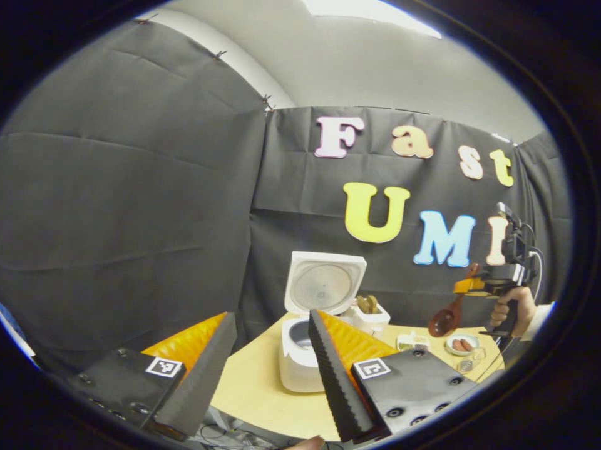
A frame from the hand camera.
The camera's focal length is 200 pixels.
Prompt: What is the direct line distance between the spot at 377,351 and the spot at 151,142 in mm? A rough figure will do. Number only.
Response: 836

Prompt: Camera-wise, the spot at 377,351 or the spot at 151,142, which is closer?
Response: spot at 377,351

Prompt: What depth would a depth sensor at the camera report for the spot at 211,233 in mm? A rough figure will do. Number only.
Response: 904

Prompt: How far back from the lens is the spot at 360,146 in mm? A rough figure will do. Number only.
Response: 1107

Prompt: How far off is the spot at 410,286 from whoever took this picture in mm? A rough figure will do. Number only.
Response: 942

